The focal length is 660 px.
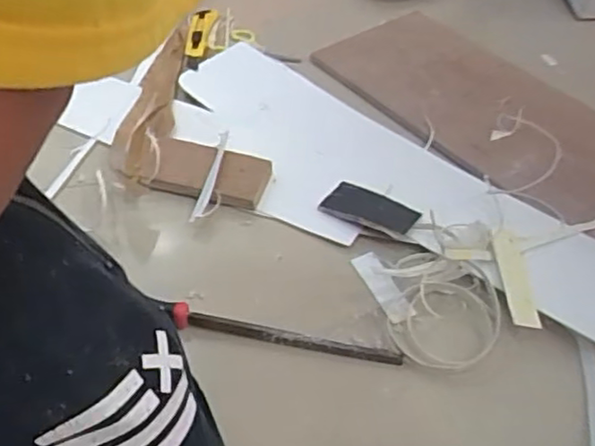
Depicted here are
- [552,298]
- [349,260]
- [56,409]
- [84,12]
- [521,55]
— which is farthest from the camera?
[521,55]

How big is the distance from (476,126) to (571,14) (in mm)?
366

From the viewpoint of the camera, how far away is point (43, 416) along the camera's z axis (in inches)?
13.77

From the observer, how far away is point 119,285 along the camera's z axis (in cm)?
40.4

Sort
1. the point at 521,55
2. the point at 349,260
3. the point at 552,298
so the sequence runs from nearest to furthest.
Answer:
the point at 349,260 < the point at 552,298 < the point at 521,55

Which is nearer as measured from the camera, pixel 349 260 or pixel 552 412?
pixel 552 412

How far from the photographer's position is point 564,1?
1073mm

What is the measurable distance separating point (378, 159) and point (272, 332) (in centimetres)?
28.3

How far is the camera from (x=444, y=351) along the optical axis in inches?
23.37

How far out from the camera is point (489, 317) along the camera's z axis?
1.997 ft

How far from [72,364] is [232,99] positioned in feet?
1.751

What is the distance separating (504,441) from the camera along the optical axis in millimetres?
610

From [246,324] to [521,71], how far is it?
60.2 cm

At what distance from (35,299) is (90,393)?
61 millimetres

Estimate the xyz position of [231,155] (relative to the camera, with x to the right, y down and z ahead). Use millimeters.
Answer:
(-75, -77, 747)

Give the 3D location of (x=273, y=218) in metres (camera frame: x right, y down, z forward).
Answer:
(-0.026, -0.004, 0.713)

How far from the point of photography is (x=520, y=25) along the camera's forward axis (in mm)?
1056

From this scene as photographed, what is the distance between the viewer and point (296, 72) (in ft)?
2.942

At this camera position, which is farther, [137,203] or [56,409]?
[137,203]

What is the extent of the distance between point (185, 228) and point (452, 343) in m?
0.301

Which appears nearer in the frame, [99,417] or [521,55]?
[99,417]

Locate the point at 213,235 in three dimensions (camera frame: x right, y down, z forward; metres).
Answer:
(-0.090, 0.014, 0.698)

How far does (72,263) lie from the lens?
38.6 centimetres
